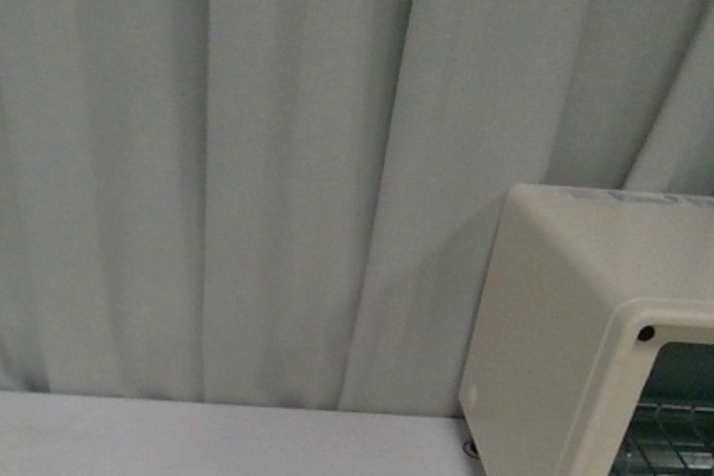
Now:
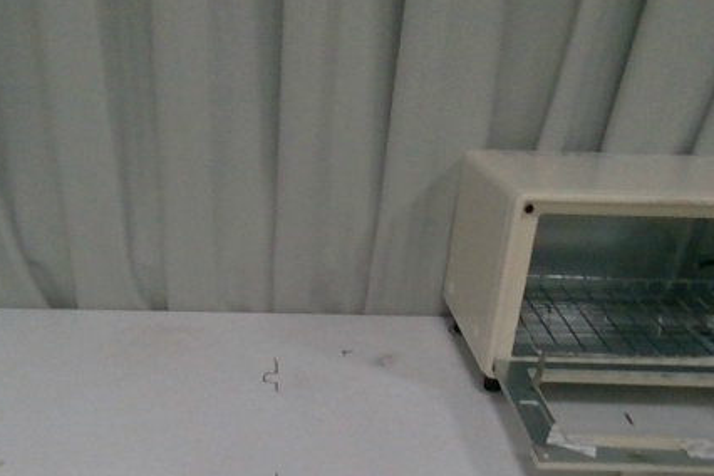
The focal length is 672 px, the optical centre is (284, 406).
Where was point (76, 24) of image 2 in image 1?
out of view
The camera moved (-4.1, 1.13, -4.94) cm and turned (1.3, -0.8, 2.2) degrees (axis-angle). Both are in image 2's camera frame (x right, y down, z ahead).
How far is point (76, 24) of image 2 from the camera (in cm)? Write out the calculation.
Same point in image 1: out of view, so can't triangulate
Estimated depth: about 65.7 cm
